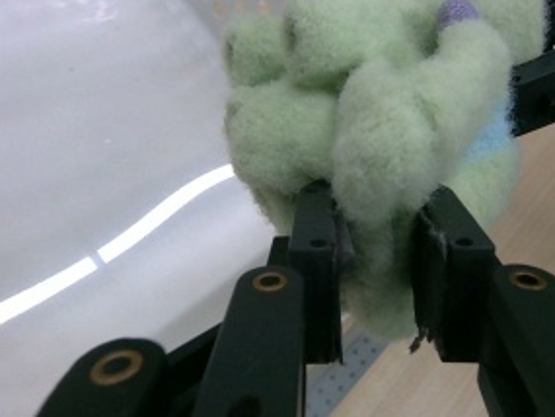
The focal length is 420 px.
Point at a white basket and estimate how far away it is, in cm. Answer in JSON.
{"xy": [100, 230], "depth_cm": 20.4}
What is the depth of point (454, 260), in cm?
7.1
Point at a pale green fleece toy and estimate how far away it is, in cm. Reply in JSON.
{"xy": [370, 92], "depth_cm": 8.2}
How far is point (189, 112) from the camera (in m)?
0.252
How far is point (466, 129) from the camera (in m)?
0.090
